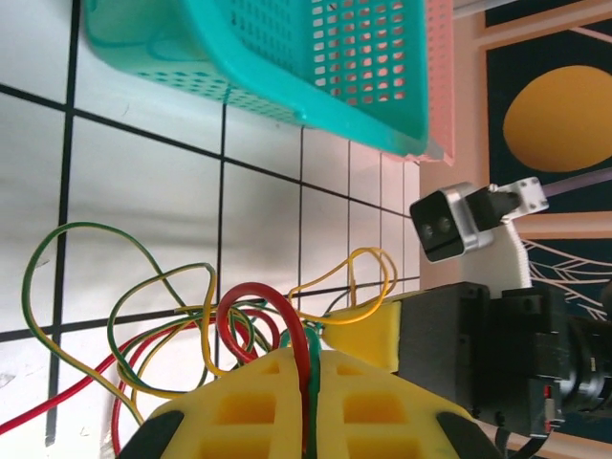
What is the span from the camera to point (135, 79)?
7.96 inches

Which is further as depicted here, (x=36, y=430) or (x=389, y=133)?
(x=389, y=133)

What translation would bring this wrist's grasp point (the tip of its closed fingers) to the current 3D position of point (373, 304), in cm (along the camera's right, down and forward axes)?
(3.3, 0.2, 9.3)

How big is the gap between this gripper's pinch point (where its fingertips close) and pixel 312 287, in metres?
0.262

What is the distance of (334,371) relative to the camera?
3.13 inches

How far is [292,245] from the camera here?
1.076 ft

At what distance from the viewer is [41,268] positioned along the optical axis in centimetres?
16.2

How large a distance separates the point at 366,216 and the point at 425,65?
0.201m

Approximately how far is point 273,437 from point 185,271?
0.184 metres

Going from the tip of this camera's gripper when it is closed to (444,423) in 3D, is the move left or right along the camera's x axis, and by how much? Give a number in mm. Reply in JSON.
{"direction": "right", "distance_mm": 21}

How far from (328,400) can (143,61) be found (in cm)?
16.1

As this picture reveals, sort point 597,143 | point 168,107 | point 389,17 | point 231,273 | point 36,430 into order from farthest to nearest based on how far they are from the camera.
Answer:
point 597,143 > point 389,17 > point 231,273 > point 168,107 > point 36,430

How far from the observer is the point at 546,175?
2.073 ft

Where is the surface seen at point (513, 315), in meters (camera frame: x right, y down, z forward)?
(0.104, 0.042, 0.187)

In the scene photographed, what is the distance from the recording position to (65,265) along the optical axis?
0.170 metres

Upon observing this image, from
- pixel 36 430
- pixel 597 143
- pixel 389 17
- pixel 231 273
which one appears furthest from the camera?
pixel 597 143

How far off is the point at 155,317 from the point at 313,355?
0.153 m

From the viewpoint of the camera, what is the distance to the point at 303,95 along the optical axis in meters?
0.147

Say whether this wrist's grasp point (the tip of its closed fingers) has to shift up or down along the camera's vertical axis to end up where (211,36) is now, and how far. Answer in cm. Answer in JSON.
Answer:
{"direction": "up", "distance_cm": 8.9}

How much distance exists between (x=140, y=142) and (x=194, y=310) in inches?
4.06

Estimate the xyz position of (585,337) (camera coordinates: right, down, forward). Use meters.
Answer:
(0.155, 0.058, 0.206)

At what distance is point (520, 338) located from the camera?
171mm

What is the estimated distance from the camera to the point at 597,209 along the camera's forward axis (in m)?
0.595

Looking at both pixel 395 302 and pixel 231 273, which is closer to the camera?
pixel 395 302

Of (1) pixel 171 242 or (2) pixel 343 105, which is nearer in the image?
(2) pixel 343 105

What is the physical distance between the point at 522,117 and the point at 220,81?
65.3cm

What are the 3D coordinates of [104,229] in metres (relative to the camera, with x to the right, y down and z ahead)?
(-0.099, -0.001, 0.186)
